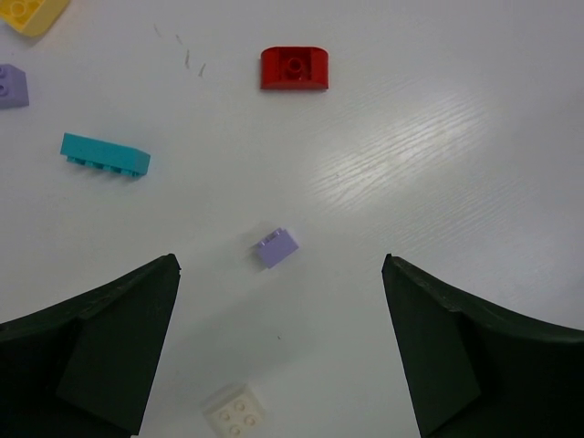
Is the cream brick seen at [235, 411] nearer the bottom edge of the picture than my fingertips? yes
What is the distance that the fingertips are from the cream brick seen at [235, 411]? about 9.2 inches
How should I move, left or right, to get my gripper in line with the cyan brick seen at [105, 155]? left
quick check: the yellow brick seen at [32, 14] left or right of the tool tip left
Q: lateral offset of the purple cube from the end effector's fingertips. 0.4 inches left
